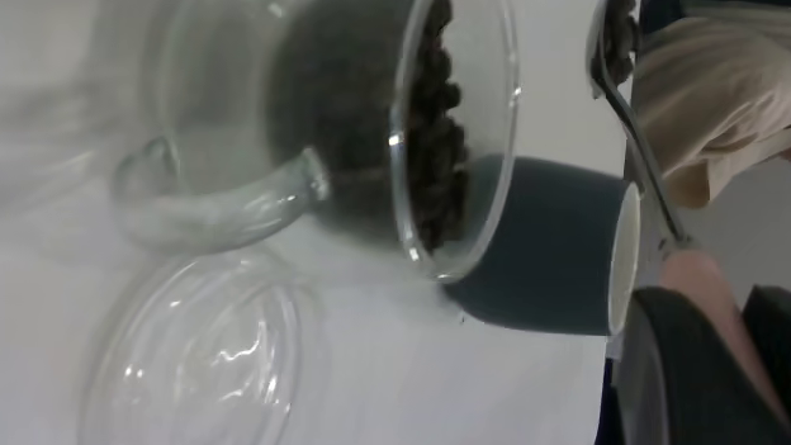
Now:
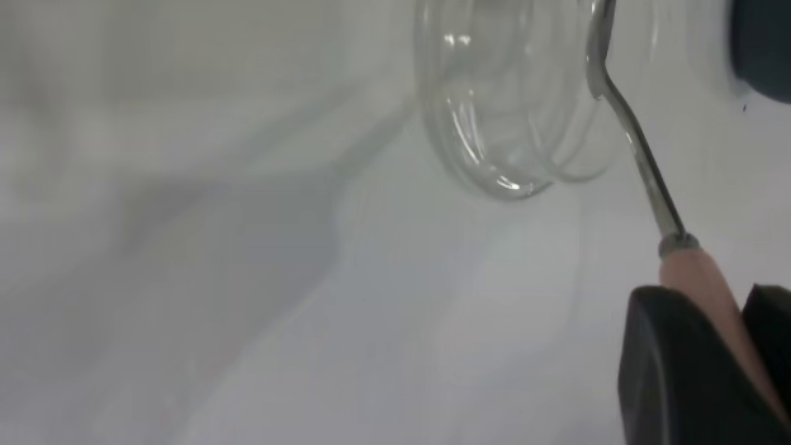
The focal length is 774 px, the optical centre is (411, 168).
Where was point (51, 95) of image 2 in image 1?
out of view
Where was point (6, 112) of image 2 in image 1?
out of view
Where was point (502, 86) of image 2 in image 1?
[186, 428]
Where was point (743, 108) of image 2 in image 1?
[461, 321]
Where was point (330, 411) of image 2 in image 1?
out of view
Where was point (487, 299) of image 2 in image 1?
out of view
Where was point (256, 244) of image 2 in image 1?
out of view
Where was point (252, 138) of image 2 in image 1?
out of view
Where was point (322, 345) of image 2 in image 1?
out of view
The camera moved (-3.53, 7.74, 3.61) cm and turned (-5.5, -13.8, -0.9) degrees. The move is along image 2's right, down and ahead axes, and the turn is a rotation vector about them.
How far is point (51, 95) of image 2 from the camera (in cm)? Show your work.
Same point in image 1: out of view, so can't triangulate
Depth by eye ≈ 11.8 cm
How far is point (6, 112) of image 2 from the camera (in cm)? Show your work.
Same point in image 1: out of view, so can't triangulate
Depth by eye ≈ 11.3 cm
